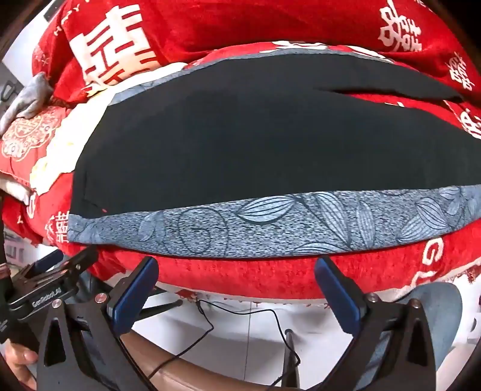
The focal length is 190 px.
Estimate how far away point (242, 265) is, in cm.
17.2
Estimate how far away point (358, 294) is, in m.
0.065
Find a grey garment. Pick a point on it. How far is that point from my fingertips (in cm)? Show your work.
Where the fingertips would meet: pixel (237, 256), depth ~ 12.9 cm
Grey garment: pixel (318, 223), depth ~ 14.1 cm
Forward = object depth - fingertip depth = 14.1 - 12.9 = 1.2 cm
Right of the fingertips ~ 6.6 cm
Down from the fingertips ~ -2.2 cm
Distance = sqrt(forward**2 + right**2 + down**2) = sqrt(1.2**2 + 6.6**2 + (-2.2)**2) = 7.1 cm
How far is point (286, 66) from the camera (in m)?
0.214
